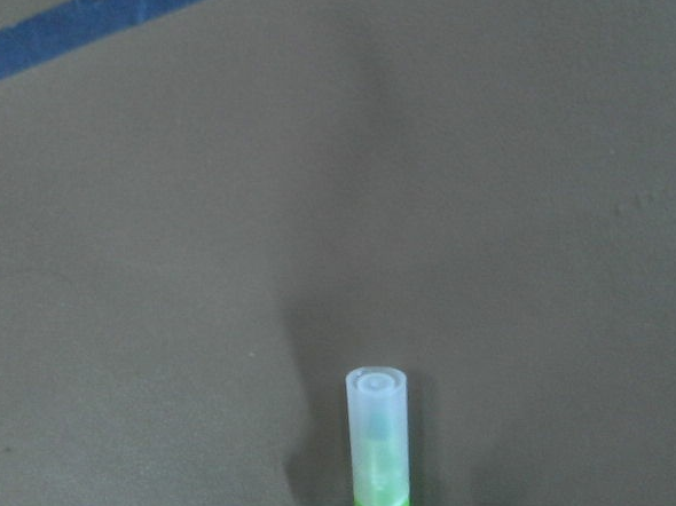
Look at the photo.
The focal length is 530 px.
How far does the surface at x=117, y=210 lie from the point of view of this shot?
13.6 centimetres
what is distance of the surface at x=348, y=464 to the camera
15.6 centimetres
What's the 3D distance the surface at x=97, y=344 to the surface at x=154, y=238?
3.6 centimetres
Which of these is closer to the viewer: the surface at x=77, y=15 or the surface at x=97, y=344?
The surface at x=77, y=15
What distance separates the surface at x=154, y=238 from the camera?
13.8 centimetres
Range to the surface at x=198, y=23?
12.3 centimetres
